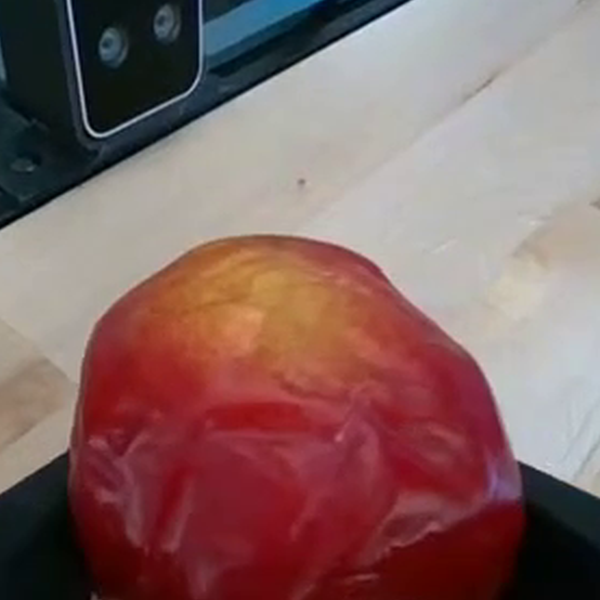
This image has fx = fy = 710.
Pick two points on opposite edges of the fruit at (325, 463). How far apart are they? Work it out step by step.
Real size ≈ 5.2 cm
Opposite edges: (82, 547), (494, 405)
Apparent size = sqrt((494 - 82)^2 + (547 - 405)^2) = 436 px
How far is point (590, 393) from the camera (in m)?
0.155
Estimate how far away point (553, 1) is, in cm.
28.5
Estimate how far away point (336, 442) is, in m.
0.075
